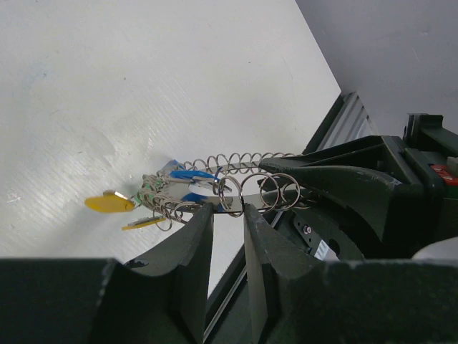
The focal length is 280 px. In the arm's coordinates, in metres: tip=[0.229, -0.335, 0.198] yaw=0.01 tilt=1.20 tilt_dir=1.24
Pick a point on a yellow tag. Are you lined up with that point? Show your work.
Yellow tag: at (111, 202)
Where the gripper would land if it went straight down: (215, 210)
Offset right in the picture ≈ -0.006 m
Offset up in the picture ≈ 0.016 m
Picture right, in the arm's axes = (cos(yaw), sin(yaw)) = (cos(0.01), sin(0.01)) = (1.000, 0.010)
Picture up, in the arm's axes = (-sin(yaw), cos(yaw)) = (-0.010, 1.000)
Move = offset right · picture right + offset up · picture up = -0.006 · (1.000, 0.010) + 0.016 · (-0.010, 1.000) = (-0.006, 0.016) m
New position = tip + move = (0.229, -0.335) + (-0.006, 0.016) = (0.223, -0.319) m
Length of the move = √((-0.006)² + 0.016²) = 0.017 m
Lined up (within 0.02 m)? 0.017 < 0.02, so yes
